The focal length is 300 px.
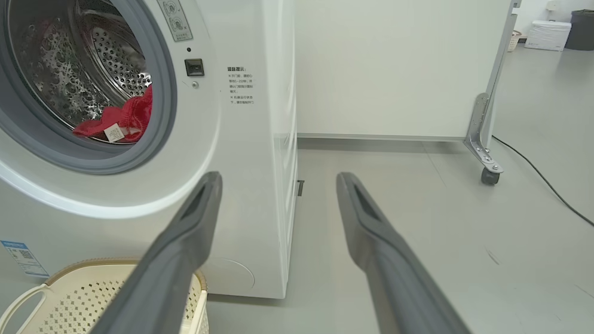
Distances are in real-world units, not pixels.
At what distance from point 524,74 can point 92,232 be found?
7.275 feet

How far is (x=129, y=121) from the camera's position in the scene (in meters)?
0.446

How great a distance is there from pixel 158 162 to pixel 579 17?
10.208 feet

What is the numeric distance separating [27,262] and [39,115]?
1.027ft

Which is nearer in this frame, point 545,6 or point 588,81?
point 588,81

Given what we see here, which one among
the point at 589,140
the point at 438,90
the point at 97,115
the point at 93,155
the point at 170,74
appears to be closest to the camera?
the point at 170,74

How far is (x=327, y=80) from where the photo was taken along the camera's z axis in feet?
2.977

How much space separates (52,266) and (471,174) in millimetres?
1103

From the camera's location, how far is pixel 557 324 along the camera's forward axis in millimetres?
553

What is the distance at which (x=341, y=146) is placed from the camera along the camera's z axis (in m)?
1.091

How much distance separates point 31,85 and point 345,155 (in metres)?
0.856

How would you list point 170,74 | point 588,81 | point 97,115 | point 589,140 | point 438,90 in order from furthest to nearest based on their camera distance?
point 588,81 → point 589,140 → point 438,90 → point 97,115 → point 170,74

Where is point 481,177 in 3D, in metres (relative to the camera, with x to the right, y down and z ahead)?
(0.541, 0.029, 0.924)

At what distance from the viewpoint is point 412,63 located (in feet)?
2.838

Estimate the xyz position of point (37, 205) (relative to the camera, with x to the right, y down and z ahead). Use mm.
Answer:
(-424, 65, 438)

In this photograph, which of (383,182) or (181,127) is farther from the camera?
(383,182)

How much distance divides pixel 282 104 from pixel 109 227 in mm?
346

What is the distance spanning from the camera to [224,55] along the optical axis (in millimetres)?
306

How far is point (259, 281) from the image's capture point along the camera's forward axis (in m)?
0.518

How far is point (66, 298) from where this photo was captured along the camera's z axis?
45.2 cm

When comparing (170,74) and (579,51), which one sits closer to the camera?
(170,74)

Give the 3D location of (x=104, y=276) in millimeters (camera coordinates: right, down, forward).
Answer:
(-330, 189, 478)

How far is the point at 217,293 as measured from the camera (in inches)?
21.33
